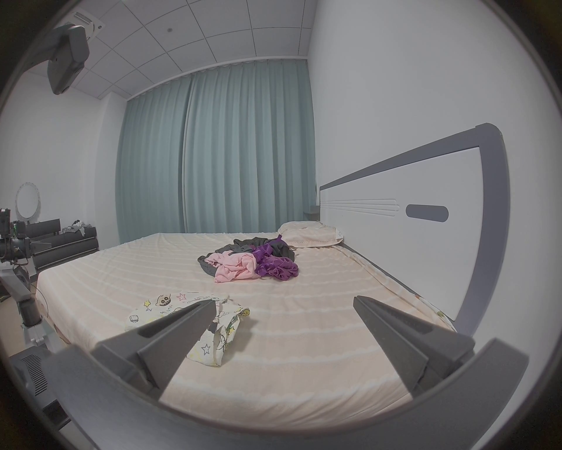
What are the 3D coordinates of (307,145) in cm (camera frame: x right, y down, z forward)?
(34.8, -101.2, 176.7)

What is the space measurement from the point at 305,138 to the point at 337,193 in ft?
3.681

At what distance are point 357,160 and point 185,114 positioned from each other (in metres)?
2.390

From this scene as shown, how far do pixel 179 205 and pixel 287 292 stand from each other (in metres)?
2.000

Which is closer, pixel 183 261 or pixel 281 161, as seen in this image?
pixel 183 261

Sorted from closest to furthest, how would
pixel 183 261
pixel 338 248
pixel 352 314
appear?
pixel 352 314 → pixel 183 261 → pixel 338 248

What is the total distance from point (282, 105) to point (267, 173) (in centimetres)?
96.6

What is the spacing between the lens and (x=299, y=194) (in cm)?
189.6

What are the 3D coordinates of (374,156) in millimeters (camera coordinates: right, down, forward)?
(414, -307, 566)

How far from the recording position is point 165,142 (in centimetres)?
169.4

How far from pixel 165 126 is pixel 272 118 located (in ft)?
5.304

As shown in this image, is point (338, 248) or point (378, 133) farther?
point (338, 248)

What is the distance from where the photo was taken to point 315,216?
1697 mm

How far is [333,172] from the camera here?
1160 mm

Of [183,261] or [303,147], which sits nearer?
[183,261]

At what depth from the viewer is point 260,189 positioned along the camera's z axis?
182.4 cm

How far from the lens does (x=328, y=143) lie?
1233 millimetres

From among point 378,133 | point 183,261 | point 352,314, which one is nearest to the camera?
point 352,314

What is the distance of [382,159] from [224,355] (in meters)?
0.794

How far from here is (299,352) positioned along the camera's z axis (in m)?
0.256

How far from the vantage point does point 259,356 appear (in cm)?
24.4

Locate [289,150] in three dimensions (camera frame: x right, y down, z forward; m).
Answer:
(0.121, -0.944, 1.789)

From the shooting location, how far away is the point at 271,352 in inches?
10.14
